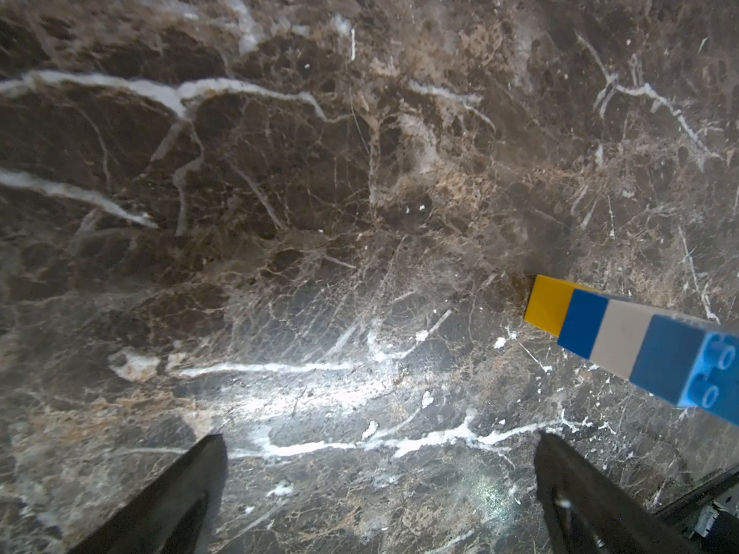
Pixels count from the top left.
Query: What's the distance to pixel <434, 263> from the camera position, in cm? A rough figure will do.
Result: 18 cm.
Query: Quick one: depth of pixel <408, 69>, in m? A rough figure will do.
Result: 0.16 m.
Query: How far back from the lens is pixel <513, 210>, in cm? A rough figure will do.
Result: 20 cm.
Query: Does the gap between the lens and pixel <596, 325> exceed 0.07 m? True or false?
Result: True.
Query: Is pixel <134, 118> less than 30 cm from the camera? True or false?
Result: True.
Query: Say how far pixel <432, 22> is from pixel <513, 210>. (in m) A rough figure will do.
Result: 0.11 m.
